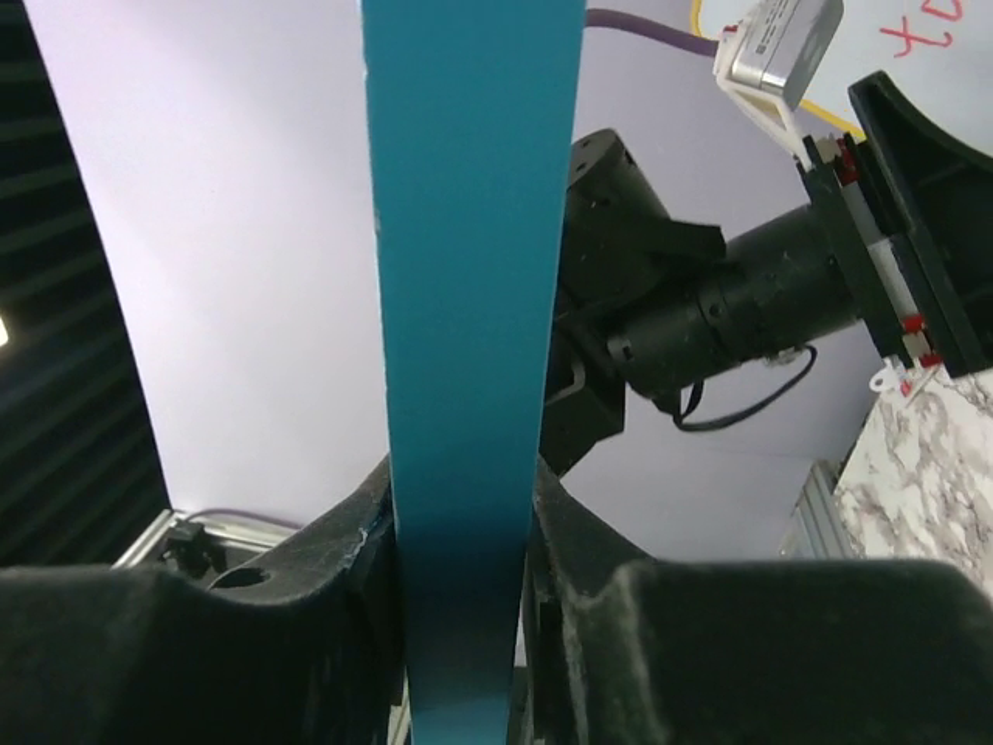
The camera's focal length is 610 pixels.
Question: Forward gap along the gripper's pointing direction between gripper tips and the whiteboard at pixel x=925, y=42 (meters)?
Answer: 0.323 m

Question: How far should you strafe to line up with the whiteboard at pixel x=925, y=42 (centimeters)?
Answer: right by 27.5 cm

